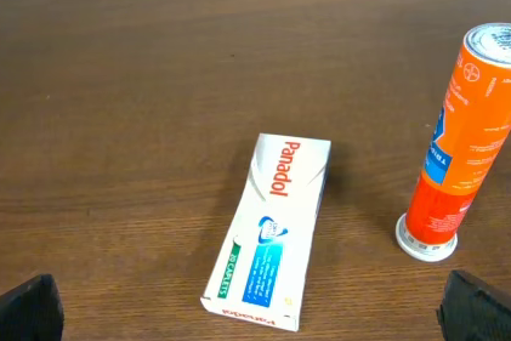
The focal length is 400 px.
Prompt: sideways offset the white pill box at (x=255, y=288) vs gripper
(Unit: cm)
Response: Looks like 0.1 cm to the right.

Prompt: Distance from the jaw tips to the white cap at (x=430, y=253) along the approach axis? (Unit: cm)
Response: About 10.9 cm, forward only.

Prompt: State whether the white cap at (x=430, y=253) appears left or right of the gripper.
Response: Right, judging by the image.

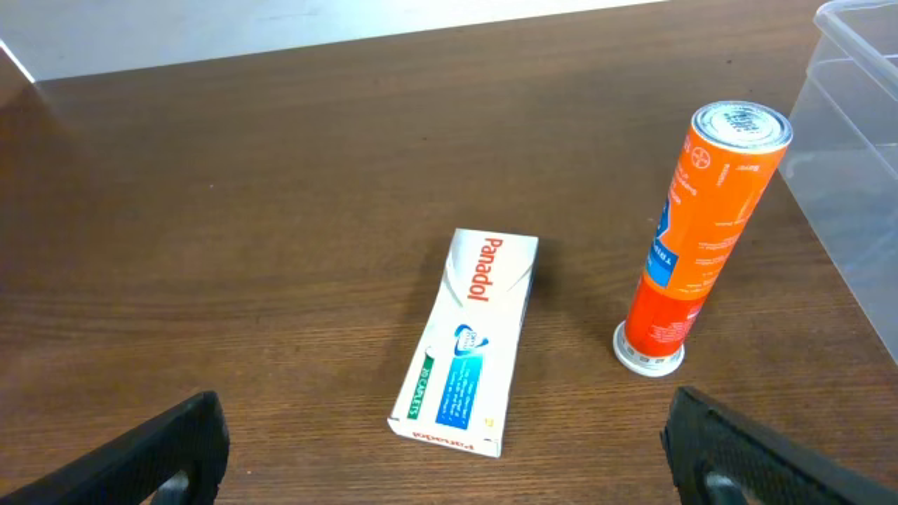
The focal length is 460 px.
Prompt: sideways offset the white pill box at (x=451, y=407) vs gripper
(Unit: cm)
Response: Looks like 0.1 cm to the right.

Prompt: Distance from the jaw tips to the white pill box at (x=451, y=407) along the approach axis? (Unit: cm)
Response: About 8.1 cm, forward only.

Prompt: State whether the white cap at (x=653, y=366) appears left or right of the gripper.
Response: Right, judging by the image.

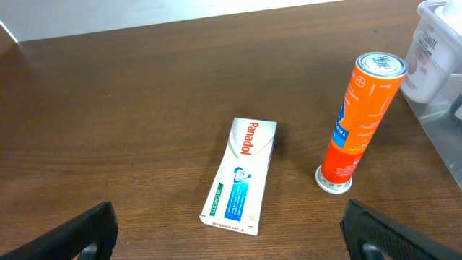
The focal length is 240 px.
Prompt: sideways offset the white pill box at (x=232, y=209) vs gripper
(Unit: cm)
Response: Looks like 0.1 cm to the right.

Prompt: Distance from the jaw tips to the white pill box at (x=232, y=209) along the approach axis? (Unit: cm)
Response: About 8.1 cm, forward only.

Prompt: State whether the white cap at (x=336, y=188) appears left or right of the gripper.
Response: Right, judging by the image.

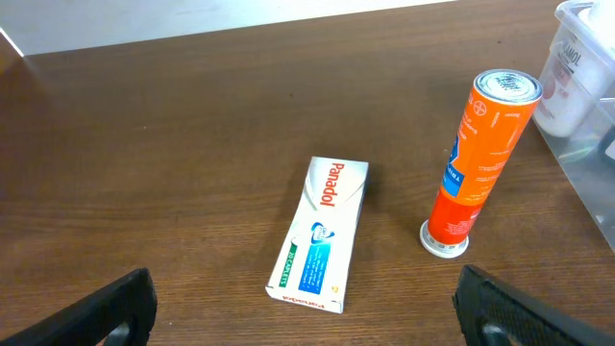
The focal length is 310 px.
Prompt: sideways offset the white cap at (x=597, y=15) vs gripper
(Unit: cm)
Response: Looks like 21.9 cm to the right.

Prompt: Distance from the jaw tips to the white cap at (x=597, y=15) along the approach axis? (Unit: cm)
Response: About 19.4 cm, forward only.

